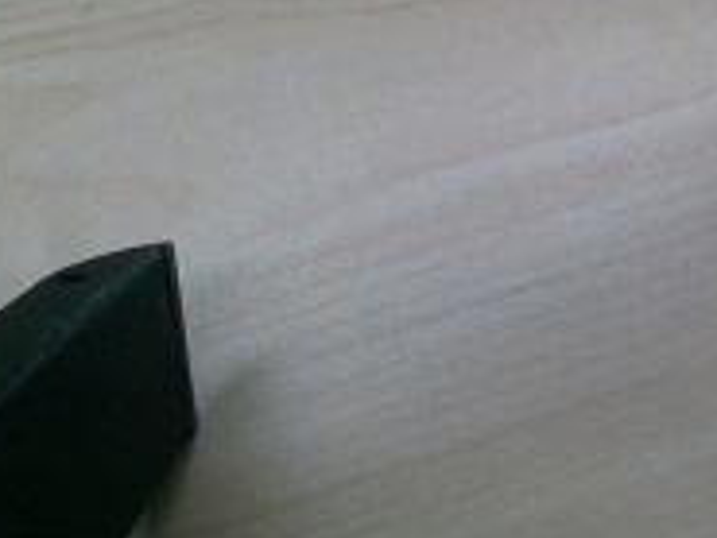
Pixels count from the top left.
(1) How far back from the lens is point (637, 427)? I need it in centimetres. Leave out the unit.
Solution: 9.6
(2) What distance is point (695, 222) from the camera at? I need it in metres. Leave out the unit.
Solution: 0.104
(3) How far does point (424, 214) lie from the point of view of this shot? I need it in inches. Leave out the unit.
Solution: 4.4
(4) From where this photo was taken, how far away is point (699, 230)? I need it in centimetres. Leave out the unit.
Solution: 10.3
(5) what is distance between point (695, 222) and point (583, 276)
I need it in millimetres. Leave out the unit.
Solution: 17
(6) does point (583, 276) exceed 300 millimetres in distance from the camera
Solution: No.
